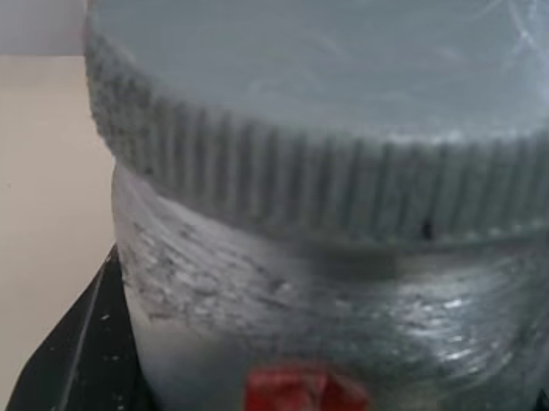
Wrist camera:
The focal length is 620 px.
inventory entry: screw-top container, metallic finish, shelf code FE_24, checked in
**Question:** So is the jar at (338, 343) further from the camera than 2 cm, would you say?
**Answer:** Yes

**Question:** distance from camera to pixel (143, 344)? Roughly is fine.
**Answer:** Approx. 6 cm

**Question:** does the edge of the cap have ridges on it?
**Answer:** yes, vertical ridges

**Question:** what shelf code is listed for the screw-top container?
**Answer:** FE_24

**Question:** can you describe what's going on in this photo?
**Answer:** it's a close-up of a silvery container with a ridged grey cap, and its surface looks scuffed and shiny. there's a bit of something red at the bottom edge and a black shape at the lower left. the background is a plain pale surface.

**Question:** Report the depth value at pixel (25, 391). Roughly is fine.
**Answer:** Approx. 6 cm

